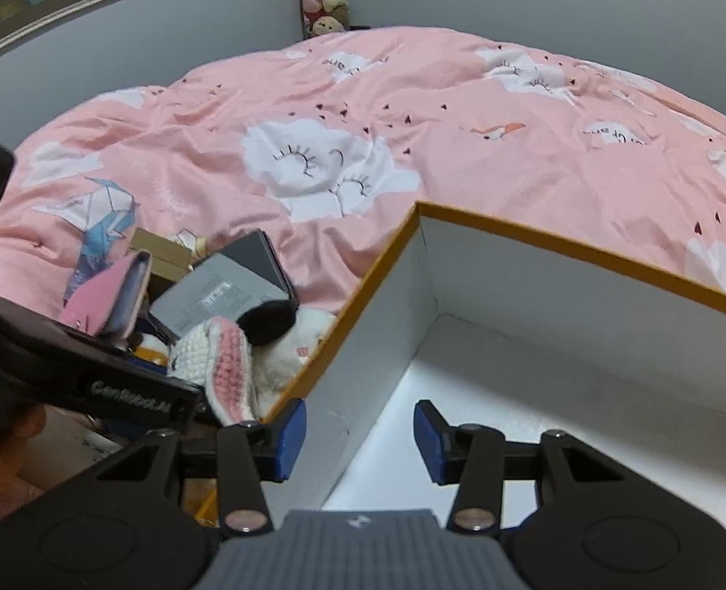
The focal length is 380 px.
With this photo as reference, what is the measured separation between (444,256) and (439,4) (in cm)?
205.8

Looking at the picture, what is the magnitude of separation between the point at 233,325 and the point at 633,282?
8.68 inches

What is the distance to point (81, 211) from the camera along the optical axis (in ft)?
1.089

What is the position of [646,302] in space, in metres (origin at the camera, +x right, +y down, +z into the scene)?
(0.158, 0.002, 0.176)

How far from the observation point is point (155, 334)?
10.19 inches

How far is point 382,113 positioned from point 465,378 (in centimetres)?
47.2

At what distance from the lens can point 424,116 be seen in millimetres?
549

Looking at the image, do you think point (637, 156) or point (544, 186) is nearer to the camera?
point (544, 186)

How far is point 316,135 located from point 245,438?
1.499 ft

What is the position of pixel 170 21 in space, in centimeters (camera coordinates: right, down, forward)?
(-80.5, -117.2, 120.0)

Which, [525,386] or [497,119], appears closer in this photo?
[525,386]

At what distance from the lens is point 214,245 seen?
37.5cm

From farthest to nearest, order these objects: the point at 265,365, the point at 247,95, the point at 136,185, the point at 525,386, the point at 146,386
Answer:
1. the point at 247,95
2. the point at 136,185
3. the point at 525,386
4. the point at 265,365
5. the point at 146,386

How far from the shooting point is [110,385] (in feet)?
0.353

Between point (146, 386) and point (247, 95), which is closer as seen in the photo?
point (146, 386)

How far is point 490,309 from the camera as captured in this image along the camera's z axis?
271mm

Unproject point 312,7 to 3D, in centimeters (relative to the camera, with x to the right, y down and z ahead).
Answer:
(-28.0, -164.5, 176.6)

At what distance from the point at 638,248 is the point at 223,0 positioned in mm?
1953

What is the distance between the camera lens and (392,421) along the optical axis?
0.889ft

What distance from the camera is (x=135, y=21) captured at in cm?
106.3

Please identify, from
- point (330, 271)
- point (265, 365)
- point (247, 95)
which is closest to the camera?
point (265, 365)

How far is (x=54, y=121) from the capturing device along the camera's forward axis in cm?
42.6

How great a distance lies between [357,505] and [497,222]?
196mm
